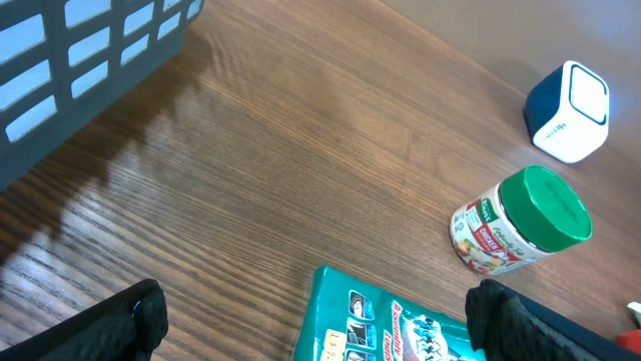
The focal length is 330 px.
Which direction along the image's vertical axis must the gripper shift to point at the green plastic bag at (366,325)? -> down
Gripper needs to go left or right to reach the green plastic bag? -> right
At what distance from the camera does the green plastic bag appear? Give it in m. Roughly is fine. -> 0.20
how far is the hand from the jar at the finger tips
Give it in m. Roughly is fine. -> 0.21
